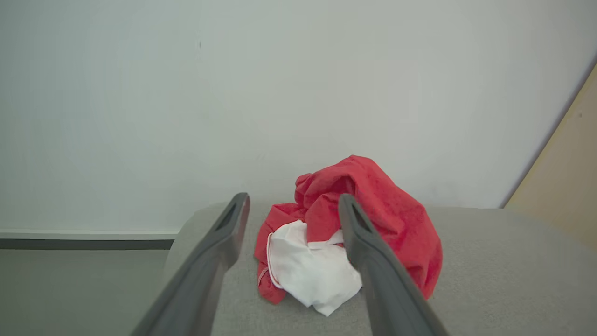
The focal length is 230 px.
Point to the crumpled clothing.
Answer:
[396,224]

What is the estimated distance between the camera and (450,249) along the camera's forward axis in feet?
1.27

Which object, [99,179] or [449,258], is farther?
[99,179]

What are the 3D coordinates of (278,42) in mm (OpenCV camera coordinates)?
(-46, -331, 516)

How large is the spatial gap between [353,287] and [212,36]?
55.2 centimetres

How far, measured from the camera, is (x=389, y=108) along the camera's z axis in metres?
0.66

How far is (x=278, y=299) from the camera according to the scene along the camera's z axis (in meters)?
0.26

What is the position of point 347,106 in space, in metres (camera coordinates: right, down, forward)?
(0.137, -0.221, 0.628)

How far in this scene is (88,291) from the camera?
1.814 feet

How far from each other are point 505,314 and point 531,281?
0.388 feet

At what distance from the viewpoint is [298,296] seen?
233mm

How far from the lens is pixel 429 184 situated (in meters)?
0.85

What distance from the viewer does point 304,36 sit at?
1.710 ft

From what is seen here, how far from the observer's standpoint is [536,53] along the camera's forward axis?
0.68 metres

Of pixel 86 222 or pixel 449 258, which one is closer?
pixel 449 258

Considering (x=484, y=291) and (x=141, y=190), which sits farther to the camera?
(x=141, y=190)

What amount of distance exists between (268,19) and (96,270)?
78.9cm

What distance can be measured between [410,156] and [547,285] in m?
0.50
